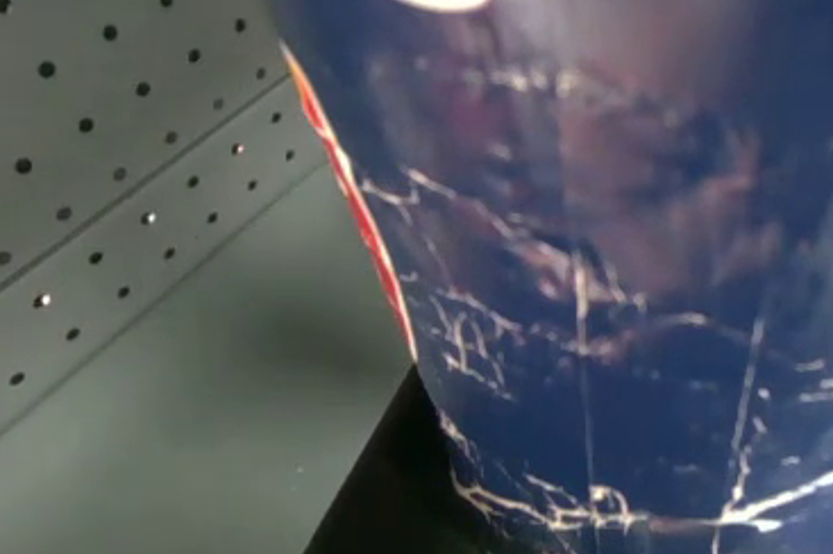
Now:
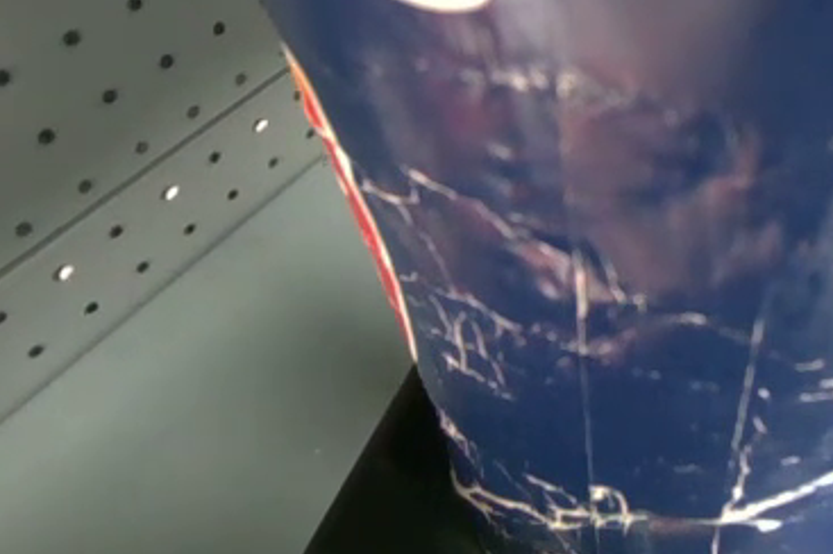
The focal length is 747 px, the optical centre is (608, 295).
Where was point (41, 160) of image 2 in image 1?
[20, 188]
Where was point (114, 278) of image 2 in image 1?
[95, 304]
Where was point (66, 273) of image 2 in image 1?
[47, 300]
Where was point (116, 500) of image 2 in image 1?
[100, 525]
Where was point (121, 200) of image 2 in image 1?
[100, 227]
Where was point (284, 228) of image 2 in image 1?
[265, 249]
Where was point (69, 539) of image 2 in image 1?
out of view
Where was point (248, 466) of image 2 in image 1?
[232, 487]
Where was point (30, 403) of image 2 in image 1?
[12, 430]
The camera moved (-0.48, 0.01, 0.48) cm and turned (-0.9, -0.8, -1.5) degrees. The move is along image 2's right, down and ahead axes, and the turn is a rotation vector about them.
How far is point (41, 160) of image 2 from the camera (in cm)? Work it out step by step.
Same point in image 1: (20, 188)
Lens distortion: small
With the camera's turn undone = (20, 188) rotated by (0.9, 0.8, 1.5) degrees = (38, 162)
Disparity in x = 38 - 41 = -3 px, too small to triangulate
Depth ~ 26.0 cm
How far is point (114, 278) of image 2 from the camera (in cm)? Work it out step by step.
Same point in image 1: (95, 304)
Lens distortion: small
With the camera's turn undone = (95, 304) rotated by (0.9, 0.8, 1.5) degrees = (110, 279)
Disparity in x = 110 - 114 = -4 px, too small to triangulate
Depth ~ 30.5 cm
